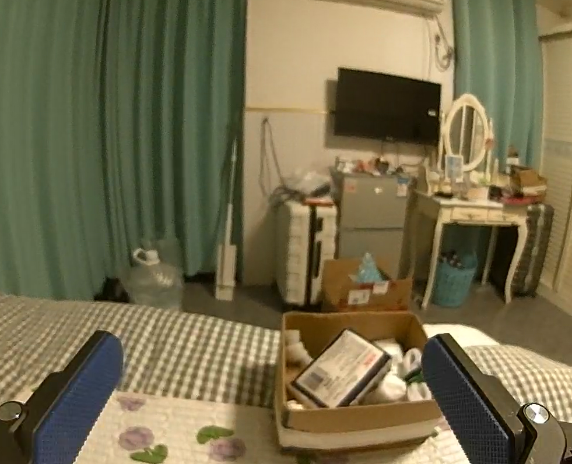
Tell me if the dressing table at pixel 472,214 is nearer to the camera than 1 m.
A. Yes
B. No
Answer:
B
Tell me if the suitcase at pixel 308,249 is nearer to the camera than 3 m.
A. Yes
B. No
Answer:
A
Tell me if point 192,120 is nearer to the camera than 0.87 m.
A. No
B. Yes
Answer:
A
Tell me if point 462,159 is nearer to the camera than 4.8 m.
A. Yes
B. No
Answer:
A
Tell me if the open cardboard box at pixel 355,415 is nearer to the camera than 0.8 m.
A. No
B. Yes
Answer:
B
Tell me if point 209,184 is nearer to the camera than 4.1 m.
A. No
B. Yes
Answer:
B
